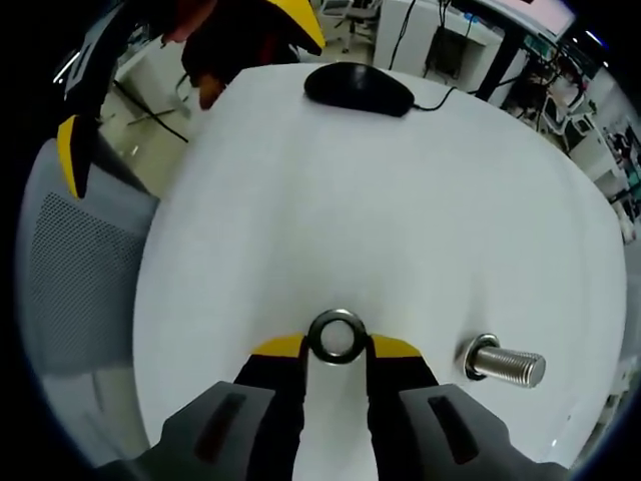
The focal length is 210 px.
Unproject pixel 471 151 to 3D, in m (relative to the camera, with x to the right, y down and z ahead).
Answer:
(0.141, -0.091, 0.159)

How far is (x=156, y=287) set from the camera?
13.1 centimetres

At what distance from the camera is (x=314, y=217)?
14.3 centimetres

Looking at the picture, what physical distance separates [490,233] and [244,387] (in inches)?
7.40

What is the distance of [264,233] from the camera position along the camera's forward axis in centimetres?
14.0

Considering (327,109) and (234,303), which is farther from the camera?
(327,109)

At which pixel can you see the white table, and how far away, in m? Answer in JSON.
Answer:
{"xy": [331, 200], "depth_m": 0.146}

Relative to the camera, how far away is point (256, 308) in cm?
12.7

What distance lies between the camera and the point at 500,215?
141 millimetres

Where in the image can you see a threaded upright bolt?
(501, 364)

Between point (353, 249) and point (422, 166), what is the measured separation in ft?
0.300

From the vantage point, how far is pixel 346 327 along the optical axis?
0.400ft

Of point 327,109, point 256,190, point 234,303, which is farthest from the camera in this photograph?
point 327,109

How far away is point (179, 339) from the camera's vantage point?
120 millimetres

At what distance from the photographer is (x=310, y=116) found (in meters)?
0.171

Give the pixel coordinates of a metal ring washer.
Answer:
(338,336)

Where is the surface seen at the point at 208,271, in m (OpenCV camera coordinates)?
(-0.085, 0.019, 0.134)

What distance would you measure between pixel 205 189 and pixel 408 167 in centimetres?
16.6

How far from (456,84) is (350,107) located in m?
1.881

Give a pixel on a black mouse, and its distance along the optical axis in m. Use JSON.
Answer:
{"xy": [358, 89], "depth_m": 0.155}

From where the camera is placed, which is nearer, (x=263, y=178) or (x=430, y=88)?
(x=263, y=178)
